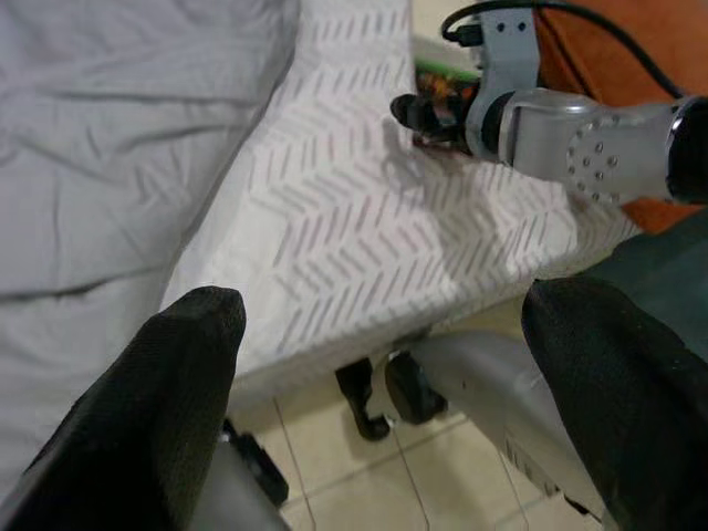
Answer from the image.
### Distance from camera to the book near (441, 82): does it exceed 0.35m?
Yes.

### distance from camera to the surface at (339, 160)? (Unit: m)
Around 0.416m.

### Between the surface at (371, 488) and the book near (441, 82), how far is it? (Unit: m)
Around 0.689m.

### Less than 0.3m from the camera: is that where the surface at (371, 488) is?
No.

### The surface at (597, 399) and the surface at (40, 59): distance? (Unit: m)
Around 0.413m.

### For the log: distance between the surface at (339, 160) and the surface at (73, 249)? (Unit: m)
Around 0.229m.

